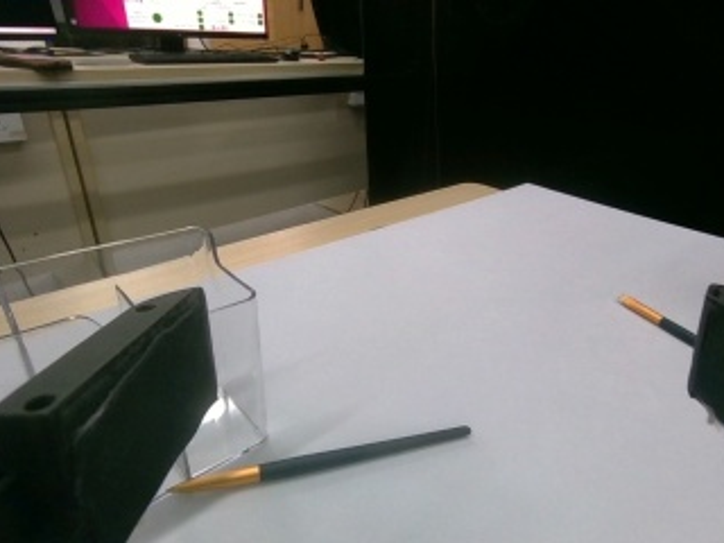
Query: What's the z-distance of pixel x=408, y=64 from the camera? Tell me briefly.
Result: It's 1.46 m away.
Query: distance camera the pen at x=324, y=460
Tell me briefly.
Result: It's roughly 0.24 m from the lens.
Query: Need depth of pixel x=37, y=356 from the camera. Tell me briefly.
Result: I'd estimate 0.17 m.
Query: What's the depth of pixel x=419, y=64 in this frame? Tell me briefly.
Result: It's about 1.49 m away.
Query: Please report the distance between the lens and pixel x=159, y=145. Tell me briefly.
Result: 1.49 m, roughly.
